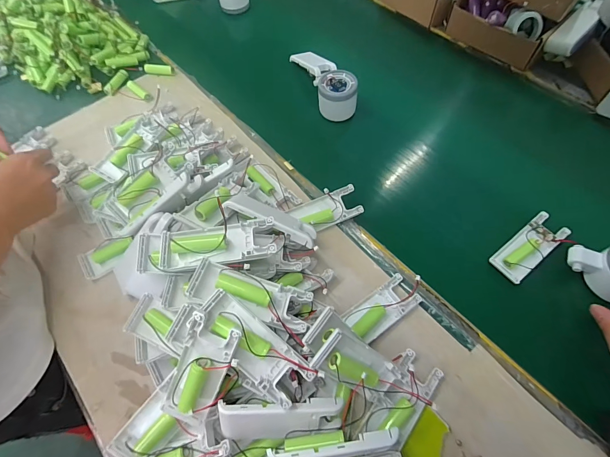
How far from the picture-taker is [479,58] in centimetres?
59.1

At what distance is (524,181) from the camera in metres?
0.627

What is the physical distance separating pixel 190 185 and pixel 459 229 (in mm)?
741

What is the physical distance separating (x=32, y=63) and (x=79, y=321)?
485 millimetres

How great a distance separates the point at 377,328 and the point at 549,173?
1.576 ft

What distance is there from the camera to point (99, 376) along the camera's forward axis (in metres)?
0.351

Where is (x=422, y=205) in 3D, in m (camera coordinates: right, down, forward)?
(0.362, -0.071, 0.983)

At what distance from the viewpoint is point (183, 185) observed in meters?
0.348

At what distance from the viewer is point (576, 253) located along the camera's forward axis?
352 millimetres

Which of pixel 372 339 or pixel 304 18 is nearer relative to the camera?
pixel 372 339

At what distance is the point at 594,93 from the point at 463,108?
0.753 ft

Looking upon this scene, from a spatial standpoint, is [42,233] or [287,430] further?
[42,233]

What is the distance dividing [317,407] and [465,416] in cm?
14.8

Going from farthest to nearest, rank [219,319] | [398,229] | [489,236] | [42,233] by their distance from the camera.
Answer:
[398,229]
[489,236]
[42,233]
[219,319]

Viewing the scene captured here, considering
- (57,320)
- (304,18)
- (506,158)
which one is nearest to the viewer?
(57,320)

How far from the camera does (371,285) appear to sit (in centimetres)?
36.8

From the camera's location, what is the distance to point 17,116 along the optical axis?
54.7 cm

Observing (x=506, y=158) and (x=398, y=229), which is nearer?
(x=506, y=158)

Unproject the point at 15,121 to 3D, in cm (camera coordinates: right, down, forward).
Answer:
(-45.8, -17.0, 53.8)

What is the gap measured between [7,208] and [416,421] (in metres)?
0.441

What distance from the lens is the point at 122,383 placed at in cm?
34.4

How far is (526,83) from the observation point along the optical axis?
0.548 metres

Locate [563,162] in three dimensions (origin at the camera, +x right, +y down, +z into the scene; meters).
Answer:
(0.473, -0.120, 0.574)
